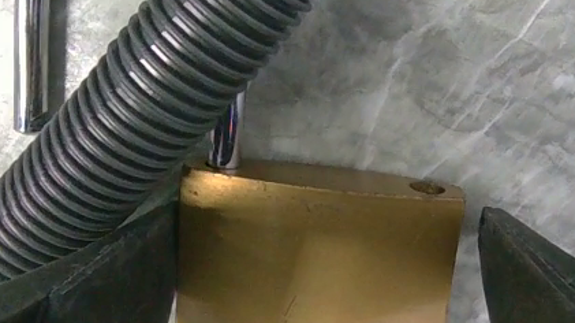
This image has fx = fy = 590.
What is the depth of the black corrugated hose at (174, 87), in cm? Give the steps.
True span ≈ 2.4 cm
Edges: (116, 40), (216, 122)
Apparent span = √((216 − 116)² + (122 − 40)²) = 129 px
Depth = focal length × true span / apparent span = 590 × 2.4 / 129 = 11.0 cm
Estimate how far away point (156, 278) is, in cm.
12.3
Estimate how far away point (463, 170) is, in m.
0.149
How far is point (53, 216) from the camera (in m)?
0.118
